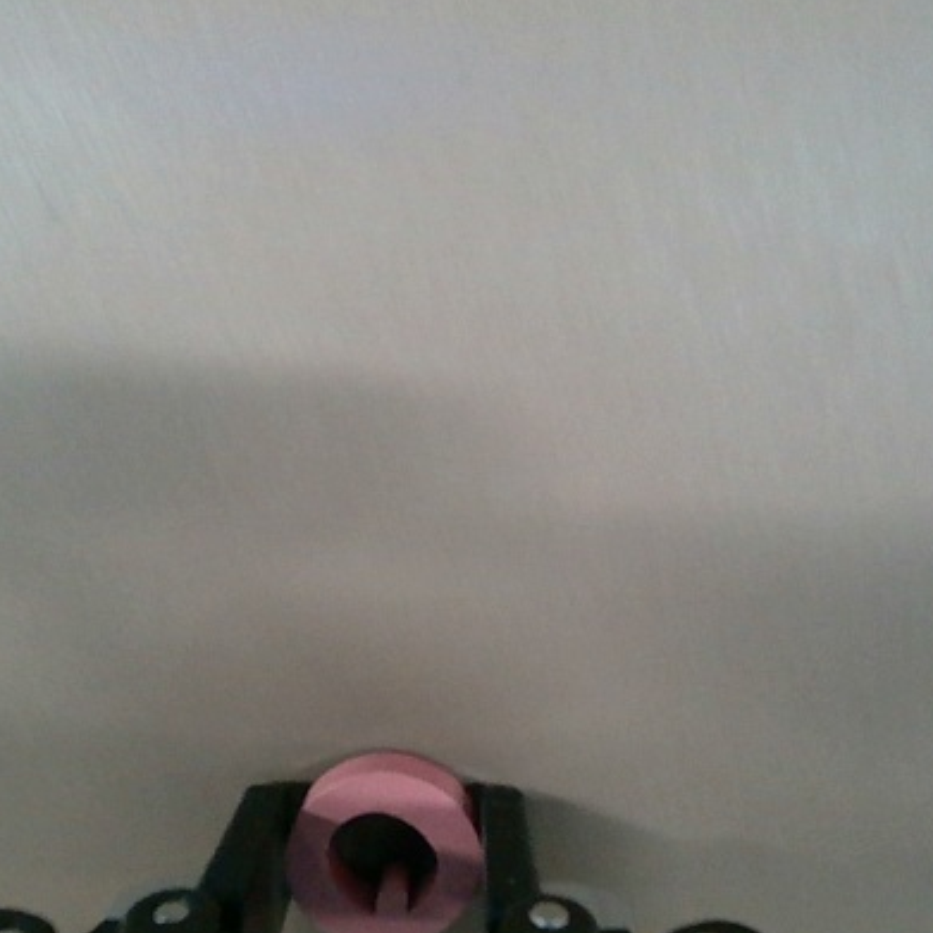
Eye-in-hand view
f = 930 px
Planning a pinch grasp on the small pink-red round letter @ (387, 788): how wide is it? 3.2 cm
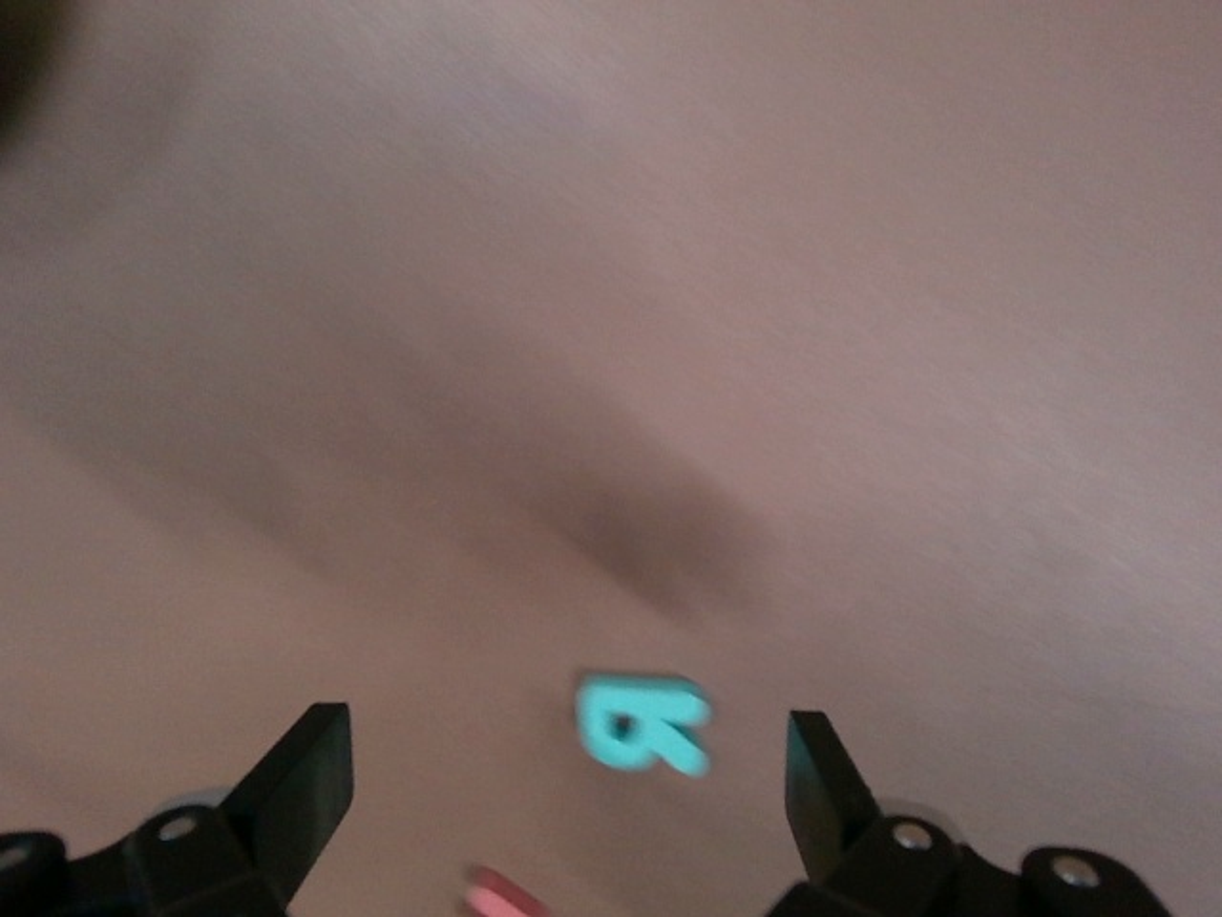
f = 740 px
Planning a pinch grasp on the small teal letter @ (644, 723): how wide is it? 3.4 cm
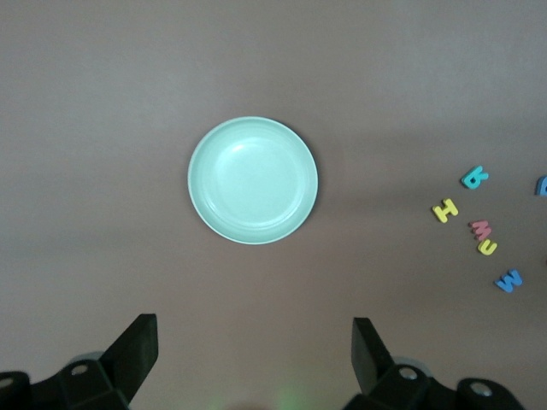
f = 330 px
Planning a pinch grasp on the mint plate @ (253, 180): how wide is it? 20.0 cm
